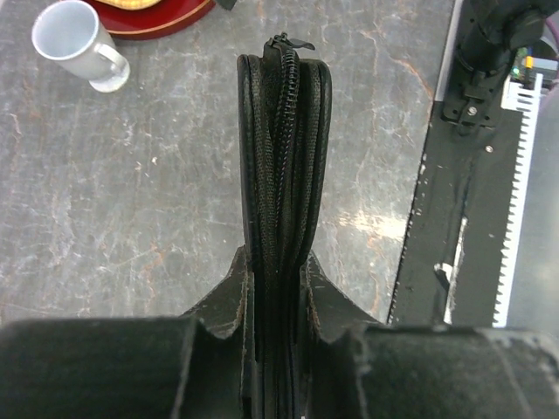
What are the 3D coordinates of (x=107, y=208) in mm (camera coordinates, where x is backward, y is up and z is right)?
(-471, 3, -244)

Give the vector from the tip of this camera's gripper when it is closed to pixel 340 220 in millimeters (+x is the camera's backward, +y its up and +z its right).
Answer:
(-289, 6, 73)

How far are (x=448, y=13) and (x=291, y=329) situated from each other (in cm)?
54.4

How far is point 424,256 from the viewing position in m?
0.42

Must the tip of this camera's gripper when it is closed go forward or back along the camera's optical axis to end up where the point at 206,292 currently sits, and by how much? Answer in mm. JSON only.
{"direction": "forward", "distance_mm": 286}

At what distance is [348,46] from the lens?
48.7cm

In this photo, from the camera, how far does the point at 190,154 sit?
1.560ft

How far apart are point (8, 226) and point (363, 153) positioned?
506 millimetres

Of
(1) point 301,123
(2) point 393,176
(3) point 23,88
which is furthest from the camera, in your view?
(3) point 23,88

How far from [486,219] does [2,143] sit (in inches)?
27.06

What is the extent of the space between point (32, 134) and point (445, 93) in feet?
1.95

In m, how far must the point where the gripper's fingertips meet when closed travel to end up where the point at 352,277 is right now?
0.29

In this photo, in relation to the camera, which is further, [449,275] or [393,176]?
[393,176]

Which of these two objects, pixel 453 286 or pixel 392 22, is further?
pixel 392 22

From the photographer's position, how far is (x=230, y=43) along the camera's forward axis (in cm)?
50.6

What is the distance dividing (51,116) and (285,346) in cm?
56.4

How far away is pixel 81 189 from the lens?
480 mm

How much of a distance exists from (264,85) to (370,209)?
0.36 m

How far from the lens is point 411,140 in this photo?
0.45 meters

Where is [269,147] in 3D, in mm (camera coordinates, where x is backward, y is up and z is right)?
(-99, 18, -4)

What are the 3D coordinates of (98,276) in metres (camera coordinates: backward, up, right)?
(-0.452, -0.087, -0.248)

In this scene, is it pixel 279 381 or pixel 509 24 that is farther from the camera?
pixel 509 24

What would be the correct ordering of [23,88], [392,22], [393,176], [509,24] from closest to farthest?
1. [509,24]
2. [393,176]
3. [392,22]
4. [23,88]

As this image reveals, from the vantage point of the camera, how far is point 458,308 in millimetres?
400

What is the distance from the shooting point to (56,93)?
20.33 inches

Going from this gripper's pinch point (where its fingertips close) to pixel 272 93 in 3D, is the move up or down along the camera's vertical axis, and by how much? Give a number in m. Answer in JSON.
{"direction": "up", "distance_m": 0.054}

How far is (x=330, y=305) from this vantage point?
84mm
